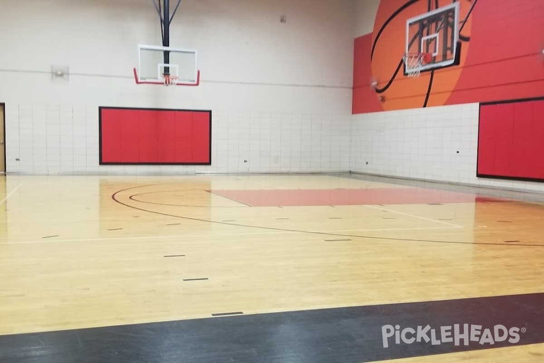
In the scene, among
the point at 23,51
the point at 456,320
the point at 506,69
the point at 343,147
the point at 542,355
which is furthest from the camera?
the point at 343,147

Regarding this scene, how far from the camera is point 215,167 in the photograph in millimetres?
15836

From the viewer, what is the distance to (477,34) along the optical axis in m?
11.9

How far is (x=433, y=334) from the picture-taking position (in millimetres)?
2473

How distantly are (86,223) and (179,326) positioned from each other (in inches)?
141

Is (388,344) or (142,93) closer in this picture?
(388,344)

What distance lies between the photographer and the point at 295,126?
54.7ft

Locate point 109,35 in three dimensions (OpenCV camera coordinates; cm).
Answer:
(-472, -423, 1449)

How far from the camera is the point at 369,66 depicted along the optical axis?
16078mm

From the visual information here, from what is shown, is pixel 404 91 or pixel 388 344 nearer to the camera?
pixel 388 344

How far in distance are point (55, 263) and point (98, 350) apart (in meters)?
1.85

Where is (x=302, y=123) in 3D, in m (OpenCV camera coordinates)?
(1.01, -1.96, 16.75)

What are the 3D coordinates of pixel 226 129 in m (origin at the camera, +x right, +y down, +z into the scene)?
(-1.44, -1.64, 15.88)

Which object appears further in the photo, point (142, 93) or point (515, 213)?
point (142, 93)

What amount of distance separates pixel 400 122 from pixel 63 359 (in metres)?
13.6

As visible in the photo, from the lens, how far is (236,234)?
5.21 m

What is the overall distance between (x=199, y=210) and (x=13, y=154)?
9477 mm

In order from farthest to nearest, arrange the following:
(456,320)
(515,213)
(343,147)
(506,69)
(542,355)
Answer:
(343,147)
(506,69)
(515,213)
(456,320)
(542,355)

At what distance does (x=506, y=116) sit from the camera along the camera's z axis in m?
11.2

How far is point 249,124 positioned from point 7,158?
281 inches

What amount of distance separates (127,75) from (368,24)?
7790 mm

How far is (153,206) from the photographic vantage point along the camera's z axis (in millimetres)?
7449

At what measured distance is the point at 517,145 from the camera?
1093cm
